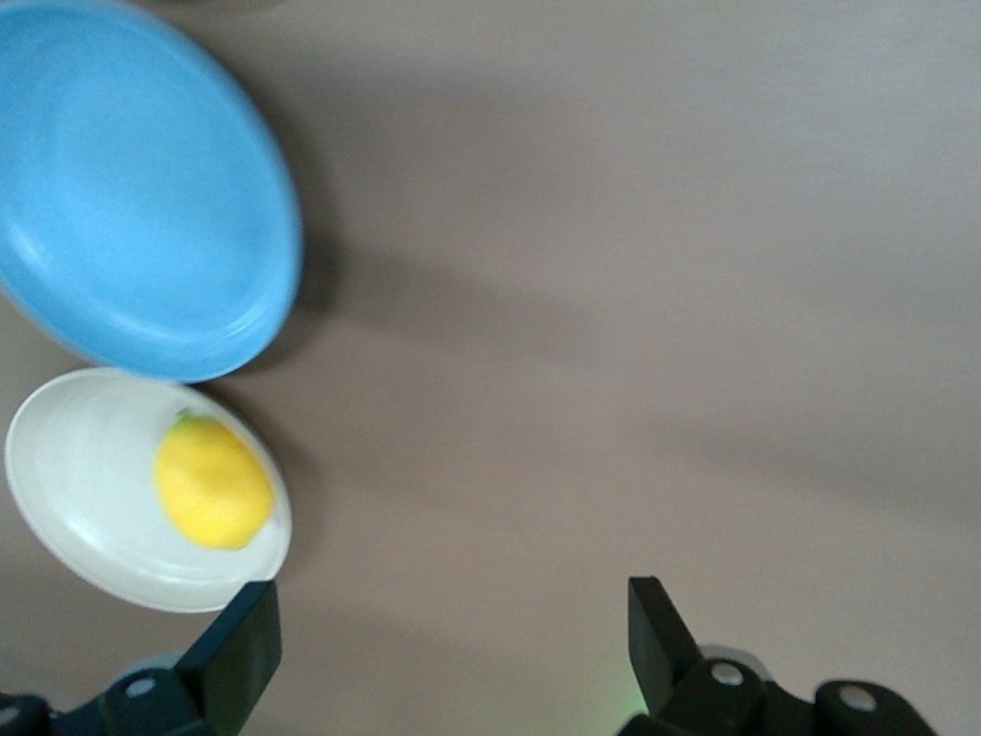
Looking at this photo directly, which side of the picture is the blue plate at [150, 215] on, left or right?
Options: left | right
Answer:
left
If you ran np.fliplr on the photo, which side would the lemon appear on, right or left?
Options: right | left
Answer:
right
If the goal is to get the blue plate at [150, 215] nearer the photo's vertical midline, should I tap its right or left side?
Options: right | left
Answer:
left
